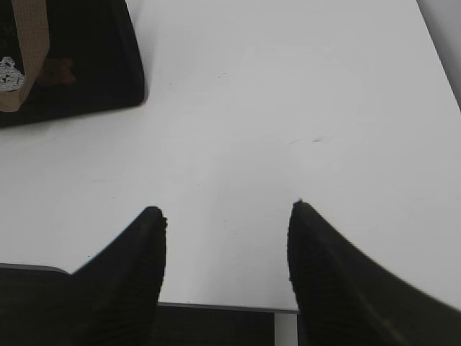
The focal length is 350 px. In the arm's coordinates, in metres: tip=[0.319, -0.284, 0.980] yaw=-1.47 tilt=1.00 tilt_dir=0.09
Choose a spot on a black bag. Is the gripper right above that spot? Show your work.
Black bag: pixel (68, 65)
Going straight down, the gripper lands at: (222, 326)
Error right in the image ≈ -0.149 m
Error up in the image ≈ 0.224 m
Image right, in the arm's axes = (cos(yaw), sin(yaw)) = (cos(-1.47), sin(-1.47)) = (0.101, -0.995)
Image up, in the arm's axes = (-sin(yaw), cos(yaw)) = (0.995, 0.101)
Move = error right * image right + error up * image up = -0.149 * (0.101, -0.995) + 0.224 * (0.995, 0.101) = (0.208, 0.171) m
Goal = tip + move = (0.319, -0.284) + (0.208, 0.171) = (0.527, -0.113) m
Length of the move = sqrt(0.208^2 + 0.171^2) = 0.269 m
Lined up (within 0.02 m)? 0.269 >= 0.02, so no
